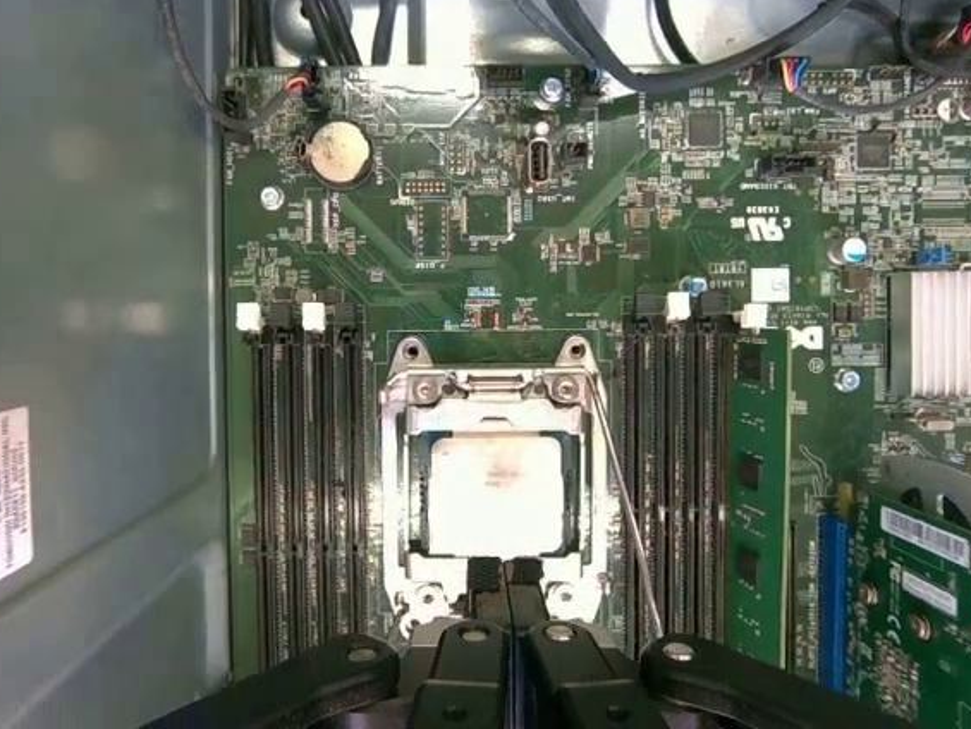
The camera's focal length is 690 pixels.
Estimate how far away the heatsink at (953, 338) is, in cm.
22.5
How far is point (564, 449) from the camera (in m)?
0.226
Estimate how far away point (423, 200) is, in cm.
23.0
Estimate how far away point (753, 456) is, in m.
0.211
